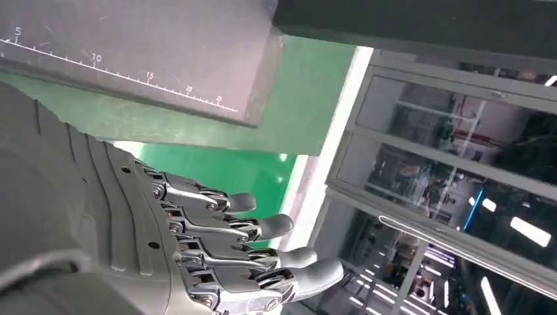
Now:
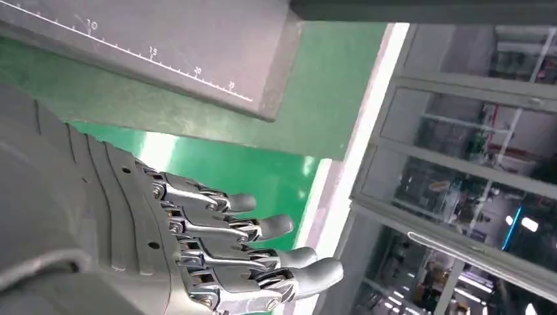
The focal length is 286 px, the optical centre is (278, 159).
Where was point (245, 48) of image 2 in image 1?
[232, 64]
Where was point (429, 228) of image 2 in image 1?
[399, 212]
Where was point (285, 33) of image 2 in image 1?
[268, 46]
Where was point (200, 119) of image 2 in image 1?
[189, 129]
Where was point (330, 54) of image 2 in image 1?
[309, 59]
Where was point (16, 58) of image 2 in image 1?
[23, 87]
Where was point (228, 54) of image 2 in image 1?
[216, 71]
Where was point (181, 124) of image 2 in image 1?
[172, 134]
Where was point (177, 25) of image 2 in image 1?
[171, 51]
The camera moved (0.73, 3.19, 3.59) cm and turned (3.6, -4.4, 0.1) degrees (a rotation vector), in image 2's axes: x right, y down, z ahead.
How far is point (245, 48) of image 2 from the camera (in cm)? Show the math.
Same point in image 1: (232, 64)
Lens distortion: small
With the camera's turn undone = (232, 64) rotated by (-3.6, 4.4, -0.1) degrees = (255, 84)
Disparity in y = 84 − 48 = 36 px
Pixels from centre = 84 − 159 = -75 px
Depth = (focal length × move down − pixels from centre × move ahead) ÷ disparity = (286 × 3.19 − (-75) × 3.59) ÷ 36 = (912.34 − (-269.25)) ÷ 36 = 1181.59 ÷ 36 = 32.8 cm
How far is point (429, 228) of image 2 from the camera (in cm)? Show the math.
Same point in image 1: (399, 212)
Lens distortion: small
With the camera's turn undone = (399, 212) rotated by (-3.6, 4.4, -0.1) degrees = (428, 233)
Disparity in y = 233 − 228 = 5 px, too small to triangulate
Depth by eye ≈ 199.0 cm
